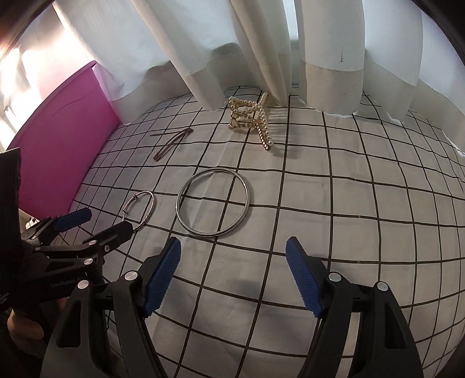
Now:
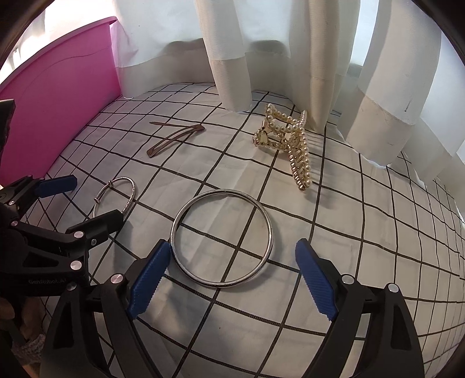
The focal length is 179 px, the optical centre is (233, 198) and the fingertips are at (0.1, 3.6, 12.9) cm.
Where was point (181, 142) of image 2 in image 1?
[177, 144]
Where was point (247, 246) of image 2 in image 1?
[234, 198]
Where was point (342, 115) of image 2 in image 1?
[299, 85]
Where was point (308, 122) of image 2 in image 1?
[272, 101]
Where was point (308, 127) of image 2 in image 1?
[273, 104]
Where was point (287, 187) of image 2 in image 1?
[259, 152]
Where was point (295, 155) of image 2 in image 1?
[260, 128]
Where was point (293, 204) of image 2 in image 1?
[265, 163]
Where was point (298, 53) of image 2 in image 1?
[246, 48]
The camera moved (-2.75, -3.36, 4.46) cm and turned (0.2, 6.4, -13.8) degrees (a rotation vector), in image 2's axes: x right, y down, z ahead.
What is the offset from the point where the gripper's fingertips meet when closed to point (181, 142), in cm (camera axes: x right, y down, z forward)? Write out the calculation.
In image 1: (177, 144)
Lens distortion: too large to triangulate
Depth by eye ≈ 17.5 cm
Right of the camera ≈ -5.5 cm
Down from the camera ≈ -5.8 cm
Offset = (right, down, depth) - fingertips = (-5.5, -5.8, 17.5) - (0.1, 3.6, 12.9) = (-5.6, -9.4, 4.6) cm
If I closed now, would that point be between the fingertips? no
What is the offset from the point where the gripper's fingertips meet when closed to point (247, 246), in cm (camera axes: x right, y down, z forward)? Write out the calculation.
In image 1: (234, 198)
Lens distortion: small
Corrected for the turn = (234, 198) rotated by (-0.2, -6.4, 13.8) degrees = (214, 196)
Shift in y = 196 - 246 = -50 px
Pixels from centre = 196 - 198 = -2 px
Depth = (focal length × move down - pixels from centre × move ahead) / shift = (179 × (-3.36) - (-2) × 4.46) / (-50) = (-601.44 - (-8.92)) / (-50) = -592.52 / (-50) = 11.9 cm
Right of the camera = (x - centre x) × depth / focal length = (247 - 233) × 11.9 / 179 = 0.9 cm
Down from the camera = (y - centre y) × depth / focal length = (246 - 198) × 11.9 / 179 = 3.2 cm
Offset = (right, down, depth) - fingertips = (0.9, 3.2, 11.9) - (0.1, 3.6, 12.9) = (0.8, -0.4, -1.0) cm
If I closed now, would that point be between the fingertips? yes
